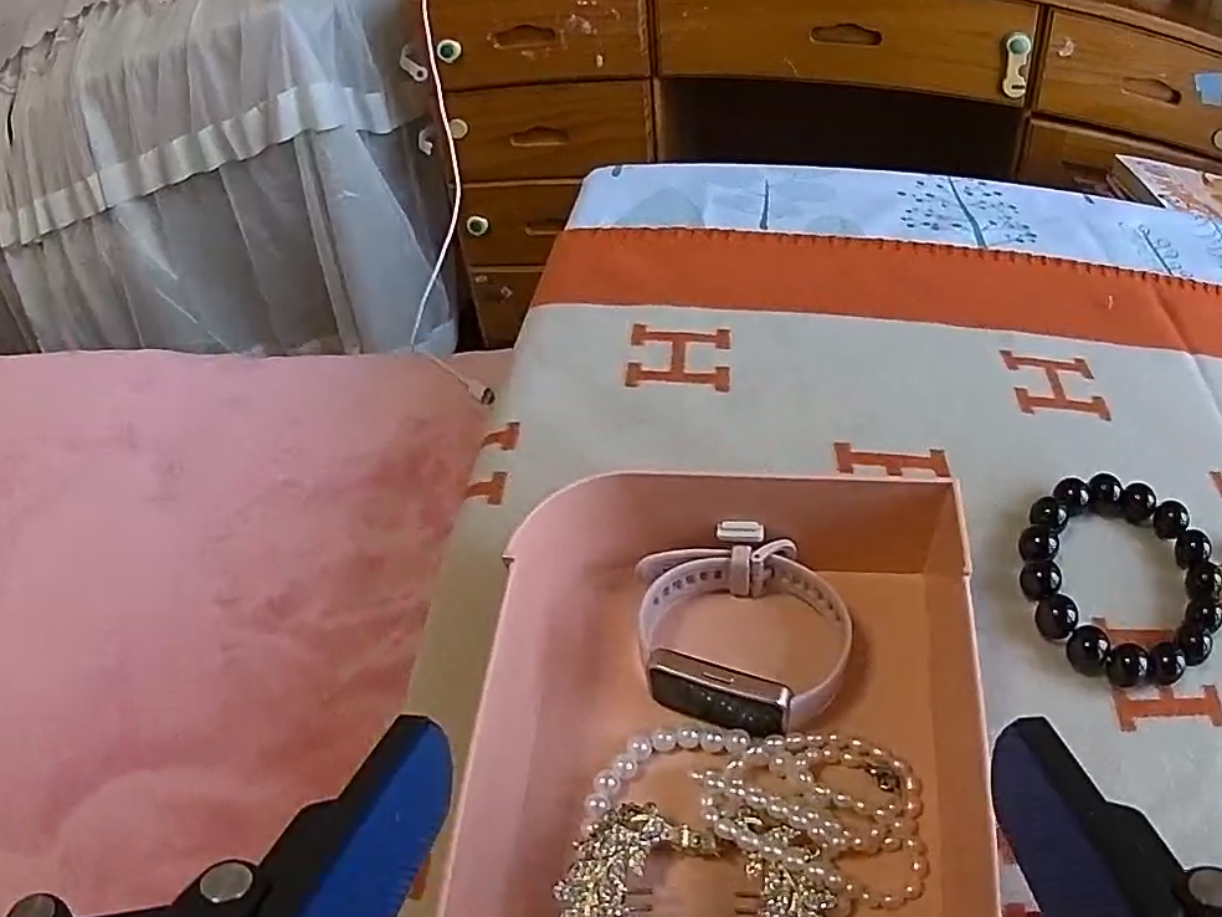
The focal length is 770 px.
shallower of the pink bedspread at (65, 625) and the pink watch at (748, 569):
The pink watch
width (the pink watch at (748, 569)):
6.8 cm
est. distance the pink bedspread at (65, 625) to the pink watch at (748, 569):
50.9 cm
